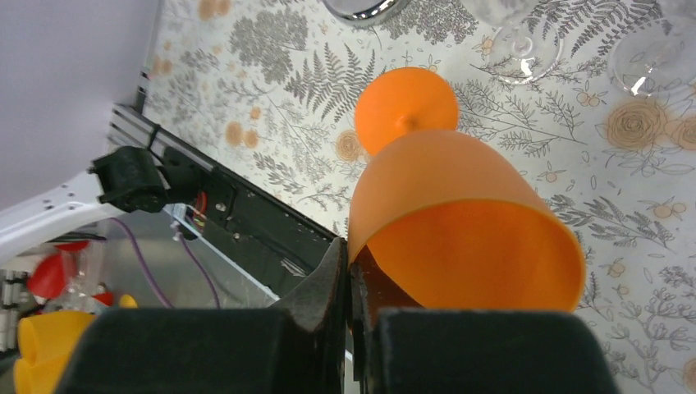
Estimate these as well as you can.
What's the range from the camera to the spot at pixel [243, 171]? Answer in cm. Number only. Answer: 55.3
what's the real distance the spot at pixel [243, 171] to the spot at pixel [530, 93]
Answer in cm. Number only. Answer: 40.6
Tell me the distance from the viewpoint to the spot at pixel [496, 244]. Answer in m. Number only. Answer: 0.161
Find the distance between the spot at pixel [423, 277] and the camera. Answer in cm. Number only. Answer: 16.7
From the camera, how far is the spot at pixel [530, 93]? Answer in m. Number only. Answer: 0.345
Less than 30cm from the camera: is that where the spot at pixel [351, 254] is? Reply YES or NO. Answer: YES
